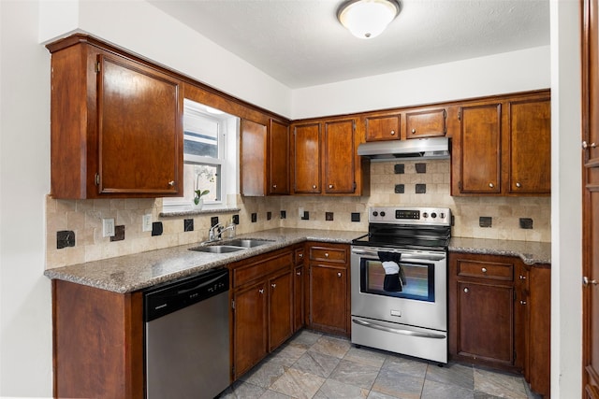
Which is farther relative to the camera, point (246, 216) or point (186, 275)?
point (246, 216)

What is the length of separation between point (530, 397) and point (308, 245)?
6.35 feet

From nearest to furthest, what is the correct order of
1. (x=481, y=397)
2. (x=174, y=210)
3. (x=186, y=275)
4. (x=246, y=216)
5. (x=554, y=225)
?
(x=554, y=225)
(x=186, y=275)
(x=481, y=397)
(x=174, y=210)
(x=246, y=216)

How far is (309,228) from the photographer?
12.7 ft

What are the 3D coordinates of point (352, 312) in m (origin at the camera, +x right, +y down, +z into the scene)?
(0.46, 0.99, 2.95)

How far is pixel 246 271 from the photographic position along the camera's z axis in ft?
7.71

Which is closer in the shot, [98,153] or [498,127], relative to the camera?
[98,153]

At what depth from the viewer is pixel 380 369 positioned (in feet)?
8.39

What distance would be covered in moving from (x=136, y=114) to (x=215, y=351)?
1509 millimetres

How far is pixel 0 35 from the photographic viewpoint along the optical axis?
1684mm

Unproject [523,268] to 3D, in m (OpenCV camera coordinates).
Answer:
(1.56, 0.48, 2.34)

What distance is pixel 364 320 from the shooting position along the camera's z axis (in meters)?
2.88

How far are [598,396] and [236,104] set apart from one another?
9.05 ft

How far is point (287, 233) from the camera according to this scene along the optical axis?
3.46m

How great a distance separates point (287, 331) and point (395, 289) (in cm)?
99

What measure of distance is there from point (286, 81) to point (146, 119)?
1870mm

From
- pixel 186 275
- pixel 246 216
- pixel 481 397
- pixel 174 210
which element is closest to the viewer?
pixel 186 275

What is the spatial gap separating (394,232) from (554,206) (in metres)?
1.81

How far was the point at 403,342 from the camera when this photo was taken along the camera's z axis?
270 cm

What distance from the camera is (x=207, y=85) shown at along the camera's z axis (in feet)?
8.29

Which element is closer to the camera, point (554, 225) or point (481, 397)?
point (554, 225)

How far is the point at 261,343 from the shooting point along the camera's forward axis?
8.34ft

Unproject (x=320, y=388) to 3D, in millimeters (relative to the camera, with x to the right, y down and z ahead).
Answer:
(145, 1301, 2311)
